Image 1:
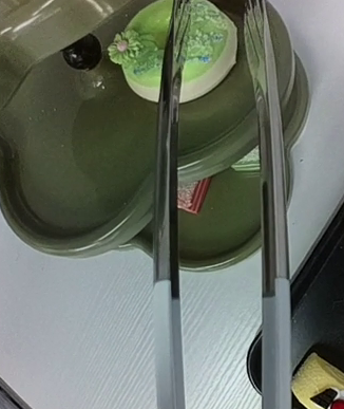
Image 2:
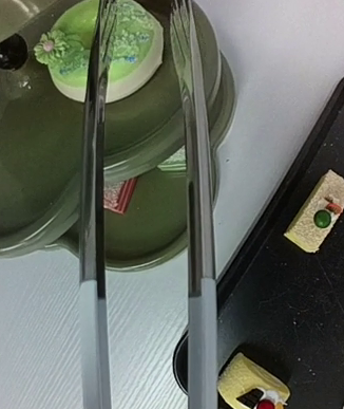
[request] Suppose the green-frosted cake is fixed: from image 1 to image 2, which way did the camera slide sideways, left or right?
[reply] right
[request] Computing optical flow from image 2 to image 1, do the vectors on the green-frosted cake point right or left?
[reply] right
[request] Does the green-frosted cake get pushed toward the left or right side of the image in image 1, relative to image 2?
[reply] right
